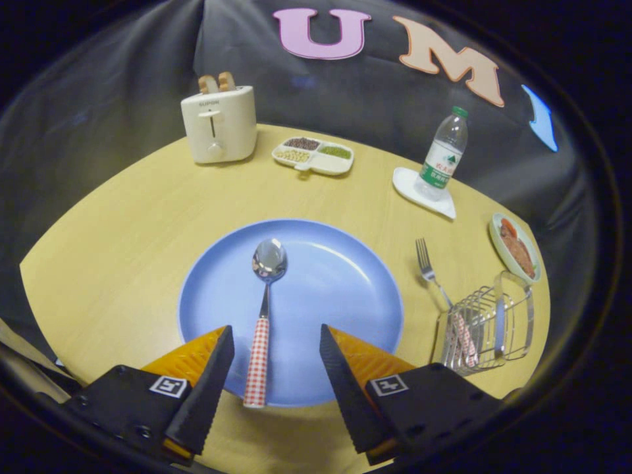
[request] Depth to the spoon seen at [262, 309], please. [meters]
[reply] 0.186 m
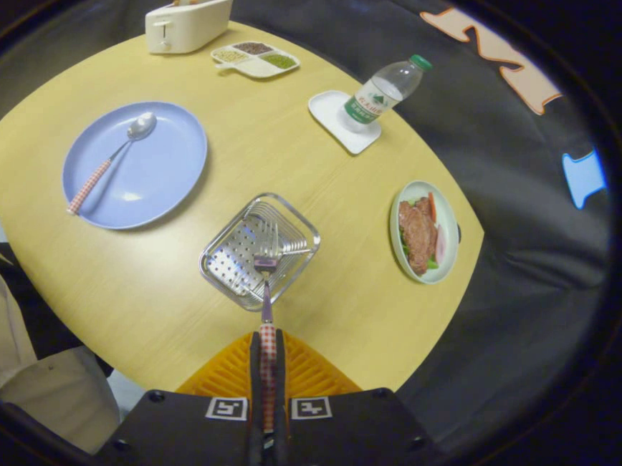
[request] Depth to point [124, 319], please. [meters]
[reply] 0.211 m
